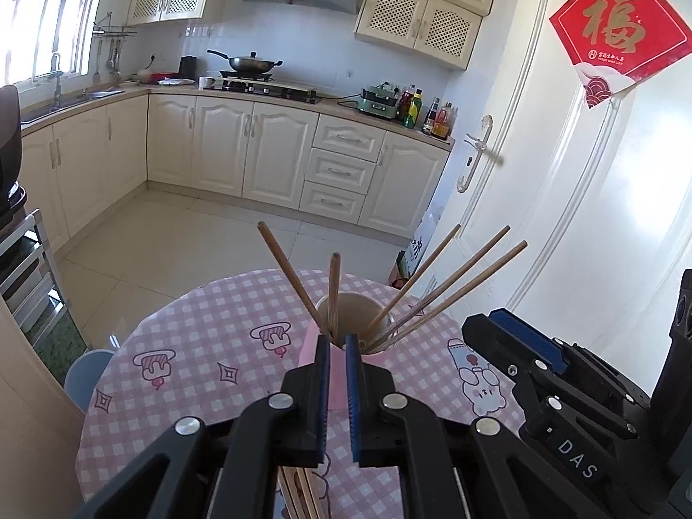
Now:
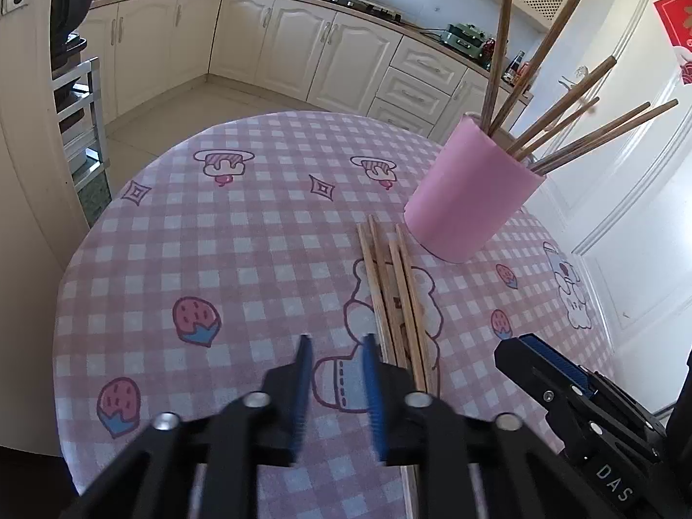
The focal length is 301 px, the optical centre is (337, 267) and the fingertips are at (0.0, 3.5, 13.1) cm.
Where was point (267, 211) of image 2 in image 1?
[192, 406]
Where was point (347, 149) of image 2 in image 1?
[248, 322]
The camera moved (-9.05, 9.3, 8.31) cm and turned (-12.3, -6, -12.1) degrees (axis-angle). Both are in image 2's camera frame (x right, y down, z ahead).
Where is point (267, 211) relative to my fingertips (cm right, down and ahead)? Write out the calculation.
Match in image 1: (192, 406)
Lens distortion: too large to triangulate
Estimated depth: about 21.3 cm
Right of the camera: about -5.1 cm
Down from the camera: about -4.1 cm
Offset = (right, down, depth) - fingertips = (-5.1, -4.1, 21.3) - (0.0, 3.5, 13.1) = (-5.1, -7.6, 8.2) cm
Would the fingertips close on that exact spot? no
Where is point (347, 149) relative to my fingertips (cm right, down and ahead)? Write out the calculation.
Match in image 1: (248, 322)
Lens distortion: too large to triangulate
Estimated depth: about 30.1 cm
Right of the camera: about 1.1 cm
Down from the camera: about -12.5 cm
Offset = (right, down, depth) - fingertips = (1.1, -12.5, 30.1) - (0.0, 3.5, 13.1) = (1.1, -16.0, 17.0) cm
Would the fingertips close on that exact spot? no
